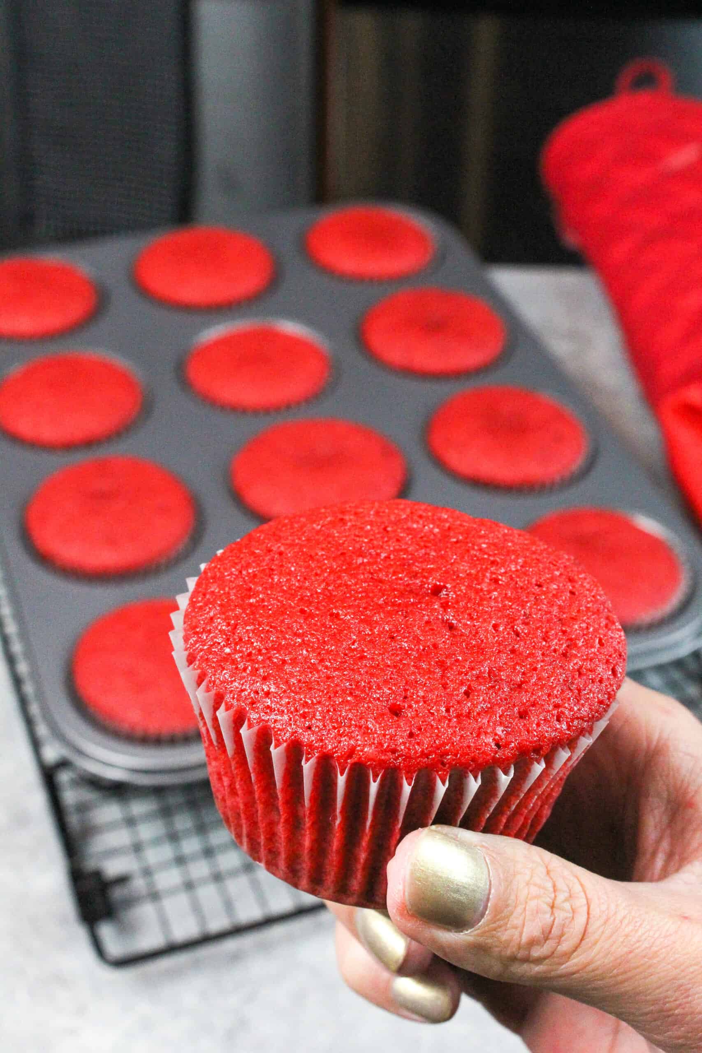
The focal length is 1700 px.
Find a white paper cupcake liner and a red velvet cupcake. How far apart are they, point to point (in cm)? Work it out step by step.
White paper cupcake liner: pixel (351, 801), depth ≈ 26.3 cm
Red velvet cupcake: pixel (390, 683), depth ≈ 25.6 cm
Offset across the image ≈ 2.0 cm
Depth offset = 26.3 - 25.6 = 0.7 cm
Straight-line distance = √(offset across the image² + depth offset²) = √(2.0² + 0.7²) = 2.1 cm
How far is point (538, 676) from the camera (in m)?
0.259
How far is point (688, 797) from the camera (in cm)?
31.8
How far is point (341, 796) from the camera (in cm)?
26.2
